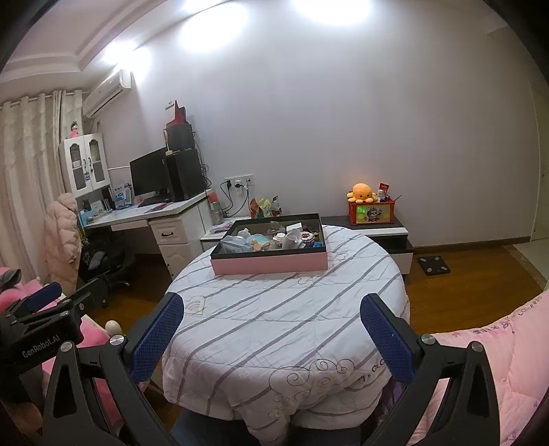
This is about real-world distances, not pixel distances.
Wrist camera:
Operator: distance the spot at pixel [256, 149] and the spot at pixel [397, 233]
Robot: approx 1.20 meters
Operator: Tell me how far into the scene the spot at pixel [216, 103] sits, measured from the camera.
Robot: Close to 1.45 meters.
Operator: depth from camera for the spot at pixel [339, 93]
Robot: About 1.24 meters from the camera.
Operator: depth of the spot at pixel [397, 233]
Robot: Maybe 1.20 meters.
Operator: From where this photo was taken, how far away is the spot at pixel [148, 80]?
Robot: It's 1.43 meters away.
